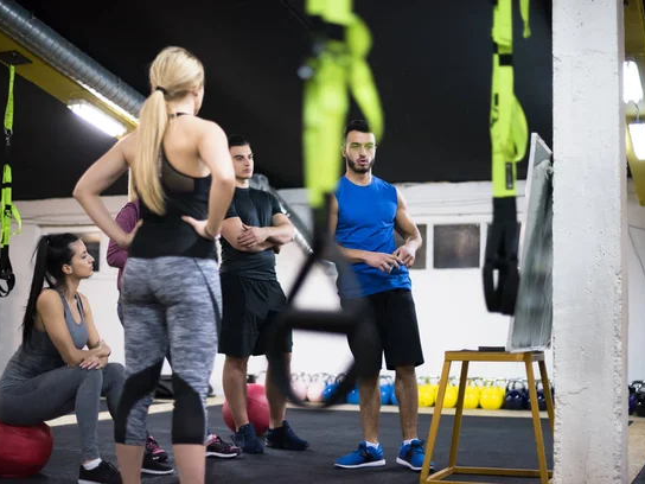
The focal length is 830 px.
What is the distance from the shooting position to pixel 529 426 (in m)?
5.39

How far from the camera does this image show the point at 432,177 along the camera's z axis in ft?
24.8

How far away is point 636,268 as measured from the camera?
23.7 ft

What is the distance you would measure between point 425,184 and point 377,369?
503 centimetres

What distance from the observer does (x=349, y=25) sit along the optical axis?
1.31 meters

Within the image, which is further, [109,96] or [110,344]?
[110,344]

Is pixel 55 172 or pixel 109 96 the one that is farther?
pixel 55 172

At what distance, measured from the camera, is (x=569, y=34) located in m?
2.68

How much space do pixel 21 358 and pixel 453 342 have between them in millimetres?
5189

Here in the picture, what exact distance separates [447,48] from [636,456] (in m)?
2.75

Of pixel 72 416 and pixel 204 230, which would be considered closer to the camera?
pixel 204 230

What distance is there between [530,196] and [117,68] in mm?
4268

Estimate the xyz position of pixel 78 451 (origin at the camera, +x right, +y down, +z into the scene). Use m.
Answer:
(-1.05, 0.90, 3.55)

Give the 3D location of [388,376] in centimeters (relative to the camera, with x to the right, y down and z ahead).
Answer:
(61, 124, 761)

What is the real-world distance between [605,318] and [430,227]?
206 inches

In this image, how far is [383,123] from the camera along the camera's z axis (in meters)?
6.26

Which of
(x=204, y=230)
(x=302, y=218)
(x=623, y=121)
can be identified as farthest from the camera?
(x=302, y=218)

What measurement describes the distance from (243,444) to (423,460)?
865 mm

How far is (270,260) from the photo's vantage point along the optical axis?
3501 mm

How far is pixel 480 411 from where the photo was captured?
6.80m

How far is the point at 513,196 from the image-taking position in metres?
1.43

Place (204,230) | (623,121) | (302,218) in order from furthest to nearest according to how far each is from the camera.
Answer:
(302,218), (623,121), (204,230)

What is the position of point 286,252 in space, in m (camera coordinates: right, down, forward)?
(-0.36, 0.10, 8.16)
